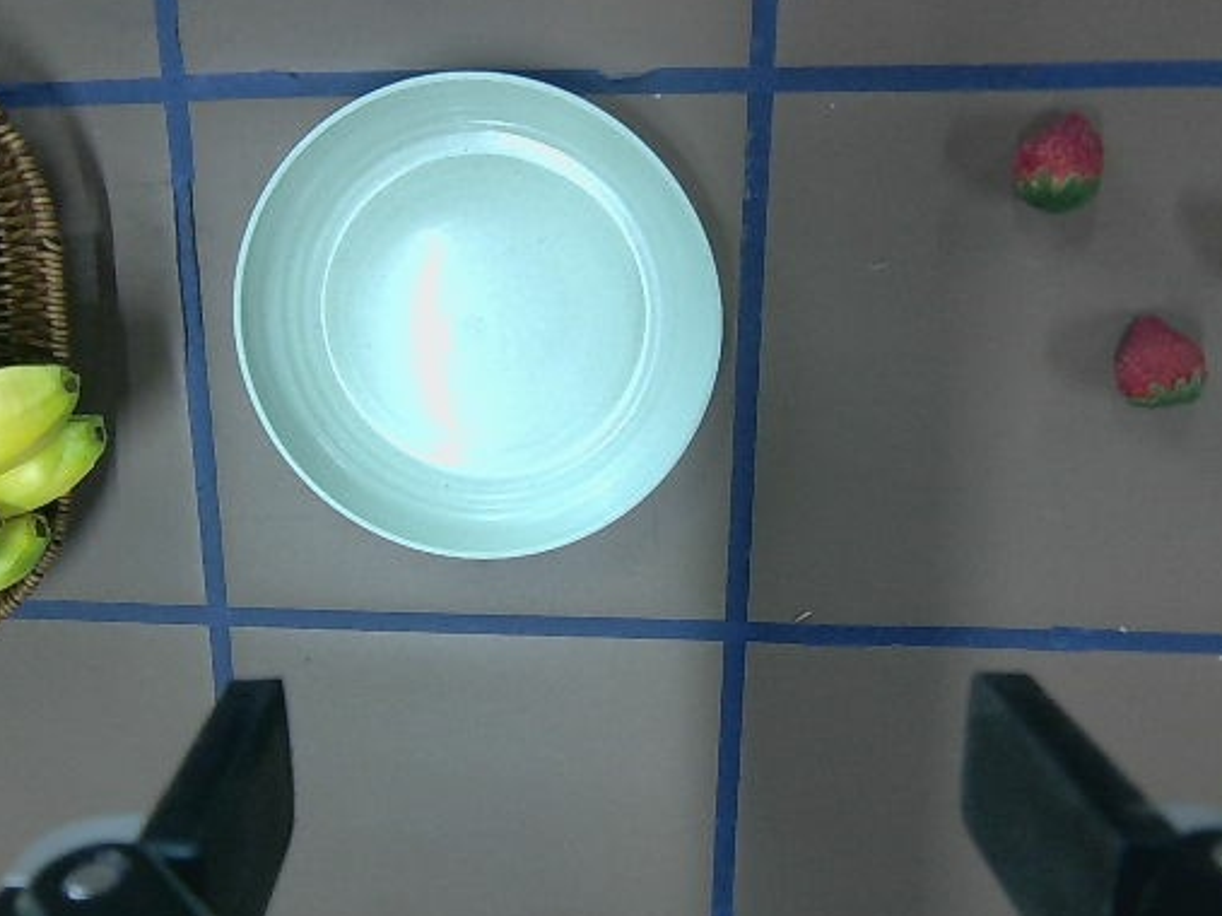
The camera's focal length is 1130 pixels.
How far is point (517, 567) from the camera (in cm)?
50.7
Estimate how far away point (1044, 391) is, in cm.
46.7
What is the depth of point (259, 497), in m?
0.51
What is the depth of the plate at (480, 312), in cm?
46.0
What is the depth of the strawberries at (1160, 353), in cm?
45.5
